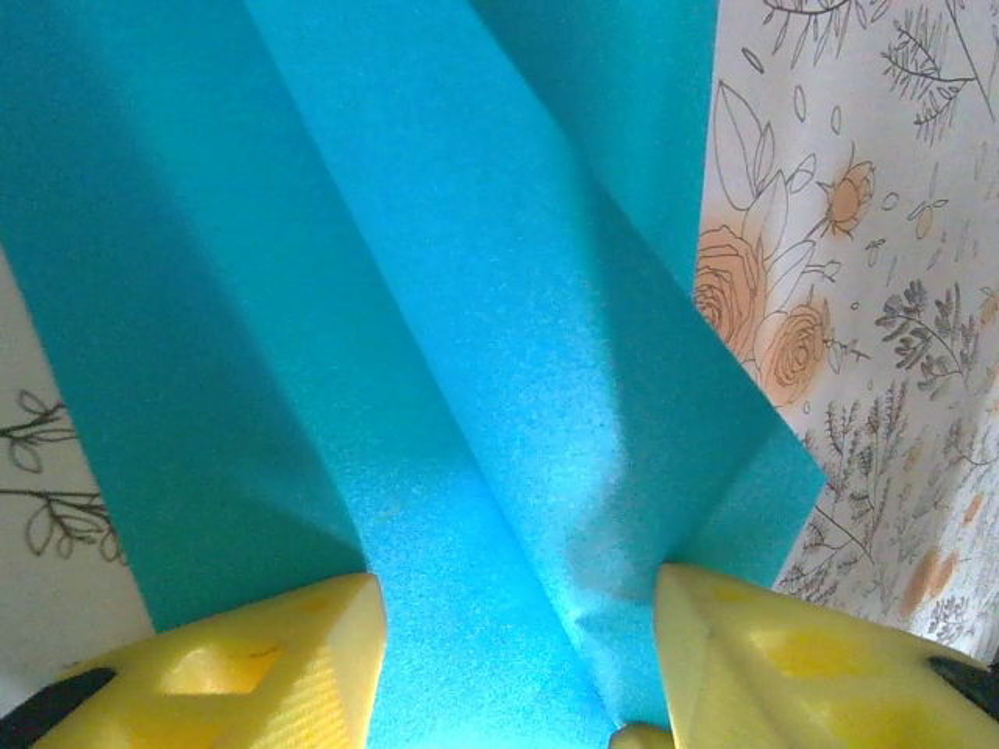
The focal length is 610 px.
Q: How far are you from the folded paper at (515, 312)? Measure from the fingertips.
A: 4.4 centimeters
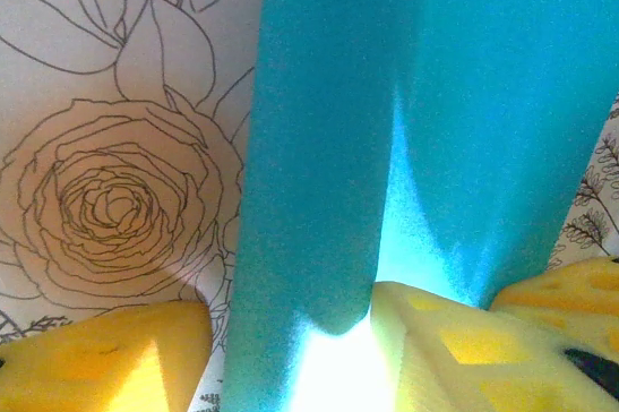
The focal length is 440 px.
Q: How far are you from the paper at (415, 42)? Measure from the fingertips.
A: 6.0 centimeters
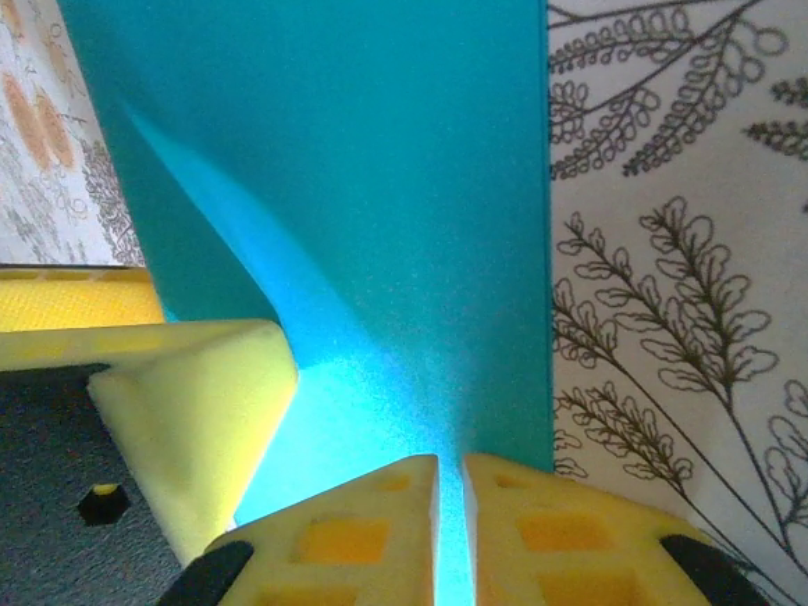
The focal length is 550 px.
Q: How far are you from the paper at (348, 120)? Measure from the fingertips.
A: 6.1 centimeters
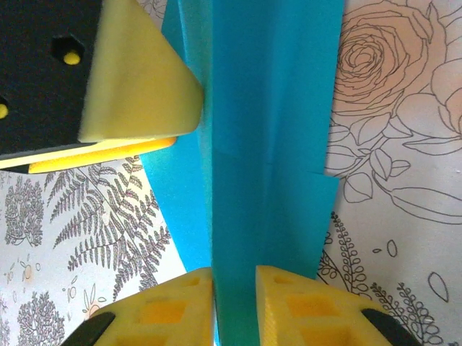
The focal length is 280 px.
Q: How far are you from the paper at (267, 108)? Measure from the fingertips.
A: 5.8 centimeters
